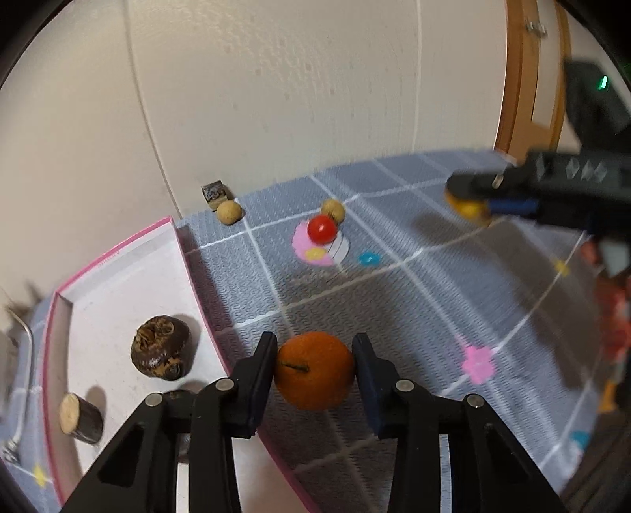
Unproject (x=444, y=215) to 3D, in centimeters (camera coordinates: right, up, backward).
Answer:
(15.0, 6.8, -24.3)

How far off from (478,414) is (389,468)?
0.257ft

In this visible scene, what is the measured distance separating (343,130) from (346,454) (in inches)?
14.11

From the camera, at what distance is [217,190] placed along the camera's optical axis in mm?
255

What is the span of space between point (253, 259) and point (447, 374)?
0.181 metres

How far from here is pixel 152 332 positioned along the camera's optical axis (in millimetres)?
134

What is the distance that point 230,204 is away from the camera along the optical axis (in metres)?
0.240

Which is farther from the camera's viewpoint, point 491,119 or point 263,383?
point 491,119

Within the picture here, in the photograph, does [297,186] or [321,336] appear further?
[297,186]

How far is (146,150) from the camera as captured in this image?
0.200m

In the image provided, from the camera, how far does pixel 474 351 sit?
140 millimetres

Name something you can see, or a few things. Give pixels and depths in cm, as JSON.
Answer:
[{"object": "pink tray", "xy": [118, 272], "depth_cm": 21.0}, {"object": "orange", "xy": [314, 371], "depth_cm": 9.6}]

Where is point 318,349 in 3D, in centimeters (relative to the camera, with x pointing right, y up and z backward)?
(0.2, -3.2, -10.3)

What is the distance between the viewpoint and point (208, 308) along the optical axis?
0.180 m

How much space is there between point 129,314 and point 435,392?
25.4cm

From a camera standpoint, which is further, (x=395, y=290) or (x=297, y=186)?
(x=297, y=186)

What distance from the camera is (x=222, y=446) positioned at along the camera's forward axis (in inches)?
1.91

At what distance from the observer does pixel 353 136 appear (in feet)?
1.015
